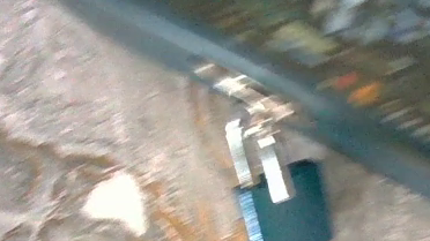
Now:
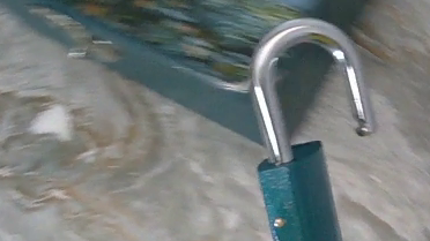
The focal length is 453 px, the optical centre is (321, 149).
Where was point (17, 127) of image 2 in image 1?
[63, 204]
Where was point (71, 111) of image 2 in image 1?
[145, 185]
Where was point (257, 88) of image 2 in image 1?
moved
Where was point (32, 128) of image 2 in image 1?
[86, 209]
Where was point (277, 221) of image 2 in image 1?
moved
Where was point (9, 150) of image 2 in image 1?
out of view
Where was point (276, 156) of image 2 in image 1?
moved
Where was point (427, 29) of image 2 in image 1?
out of view
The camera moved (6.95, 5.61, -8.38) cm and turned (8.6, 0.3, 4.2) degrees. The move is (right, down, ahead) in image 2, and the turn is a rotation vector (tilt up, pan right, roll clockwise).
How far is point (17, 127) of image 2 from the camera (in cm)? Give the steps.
Same point in image 1: (63, 204)
Lens distortion: small
Corrected for the turn = (63, 204) rotated by (-8.6, -0.3, -4.2) degrees = (59, 295)
Parallax in y = 295 − 127 = 168 px
Pixels from centre = 295 − 149 = 146 px
Depth = (focal length × move down − pixels from centre × move ahead) / parallax = (453 × 5.61 − 146 × (-8.38)) / 168 = (2541.33 − (-1223.48)) / 168 = 3764.81 / 168 = 22.4 cm
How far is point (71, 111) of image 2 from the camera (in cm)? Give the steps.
Same point in image 1: (145, 185)
Lens distortion: small
Corrected for the turn = (145, 185) rotated by (-8.6, -0.3, -4.2) degrees = (143, 268)
Parallax in y = 268 − 111 = 157 px
Pixels from centre = 268 − 149 = 119 px
Depth = (focal length × move down − pixels from centre × move ahead) / parallax = (453 × 5.61 − 119 × (-8.38)) / 157 = (2541.33 − (-997.22)) / 157 = 3538.55 / 157 = 22.5 cm
